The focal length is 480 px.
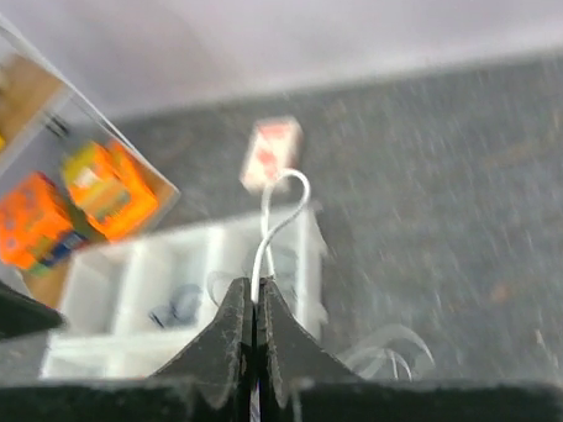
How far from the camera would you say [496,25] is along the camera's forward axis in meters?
0.66

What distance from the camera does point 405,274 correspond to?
0.56 m

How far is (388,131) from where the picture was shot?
67.8cm

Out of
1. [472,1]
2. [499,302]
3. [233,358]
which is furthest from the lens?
[472,1]

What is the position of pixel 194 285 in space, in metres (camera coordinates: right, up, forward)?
(-0.122, -0.105, 0.667)

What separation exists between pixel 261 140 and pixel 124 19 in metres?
0.30

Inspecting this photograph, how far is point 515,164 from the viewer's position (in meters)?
0.58

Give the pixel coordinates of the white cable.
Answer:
[282,198]

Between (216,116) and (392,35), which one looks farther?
(216,116)

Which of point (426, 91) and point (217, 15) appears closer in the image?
point (426, 91)

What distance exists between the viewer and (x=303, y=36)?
734 millimetres

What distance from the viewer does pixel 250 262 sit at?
2.088 ft

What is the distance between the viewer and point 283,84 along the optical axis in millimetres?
814

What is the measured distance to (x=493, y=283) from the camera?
516mm

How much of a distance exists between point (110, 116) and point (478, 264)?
2.499 feet

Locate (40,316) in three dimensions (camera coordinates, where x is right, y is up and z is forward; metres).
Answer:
(-0.182, -0.079, 0.351)

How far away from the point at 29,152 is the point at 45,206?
1.076ft

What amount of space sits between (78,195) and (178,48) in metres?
0.29
